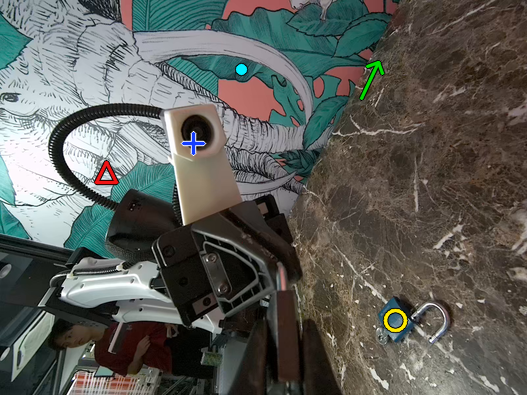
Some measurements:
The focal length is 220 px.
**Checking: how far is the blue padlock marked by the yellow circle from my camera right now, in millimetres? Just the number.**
254

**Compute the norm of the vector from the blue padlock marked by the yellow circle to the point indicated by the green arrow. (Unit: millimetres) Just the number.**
510

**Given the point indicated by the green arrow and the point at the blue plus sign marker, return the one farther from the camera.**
point indicated by the green arrow

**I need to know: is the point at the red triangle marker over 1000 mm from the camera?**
No

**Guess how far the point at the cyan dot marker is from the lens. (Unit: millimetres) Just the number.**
571

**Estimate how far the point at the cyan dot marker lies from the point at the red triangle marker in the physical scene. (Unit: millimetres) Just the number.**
445

